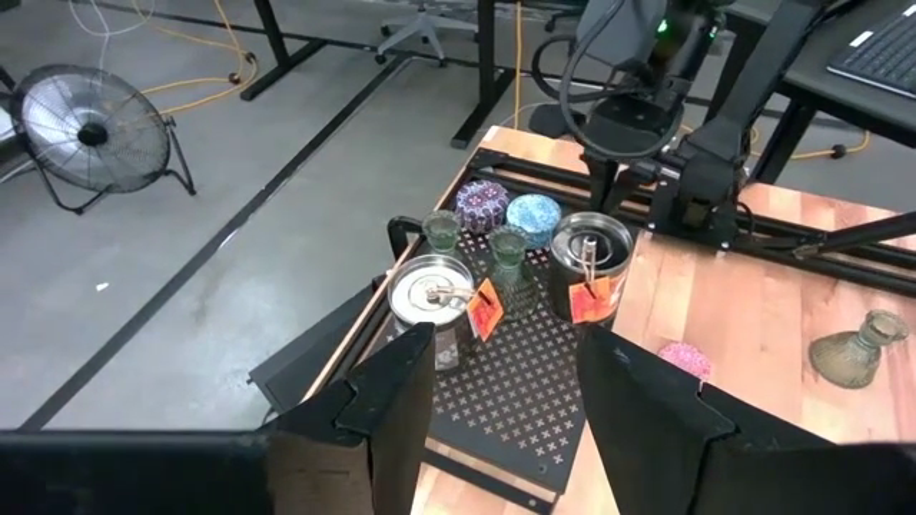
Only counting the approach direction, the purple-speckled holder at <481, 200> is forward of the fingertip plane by 44 centimetres.
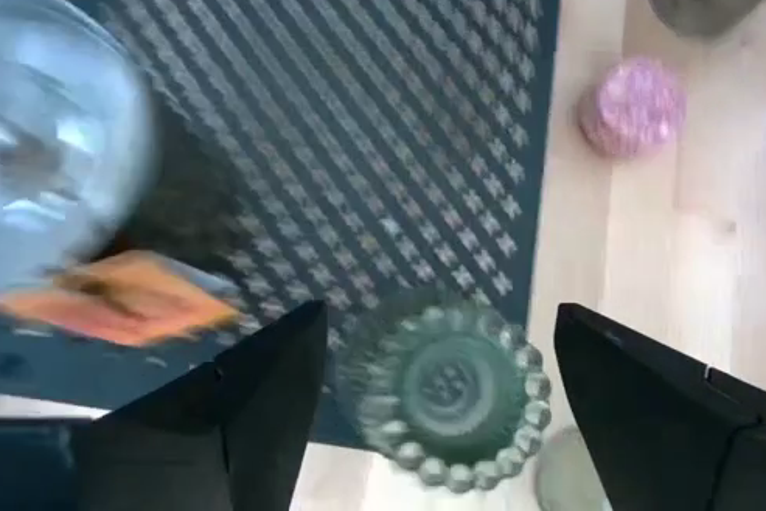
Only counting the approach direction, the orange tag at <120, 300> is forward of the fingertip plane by 1 centimetre.
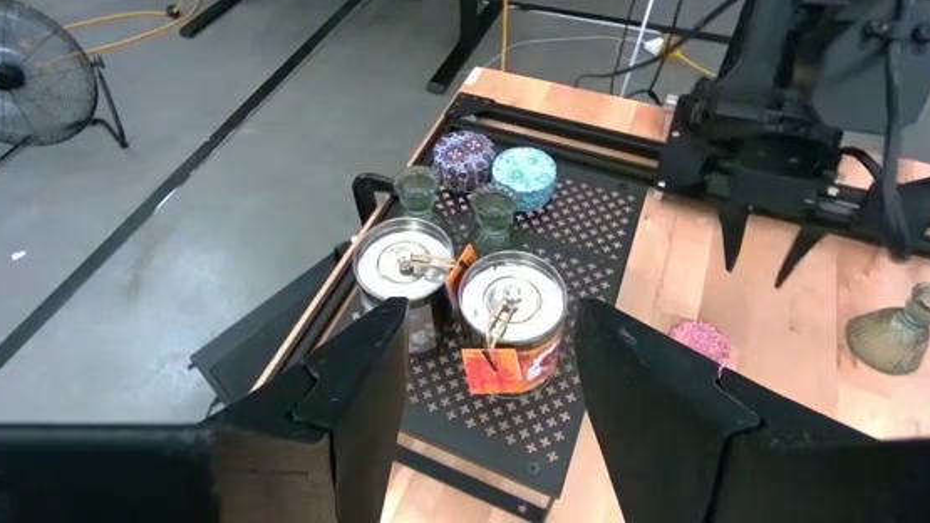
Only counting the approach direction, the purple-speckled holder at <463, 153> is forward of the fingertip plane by 44 centimetres.
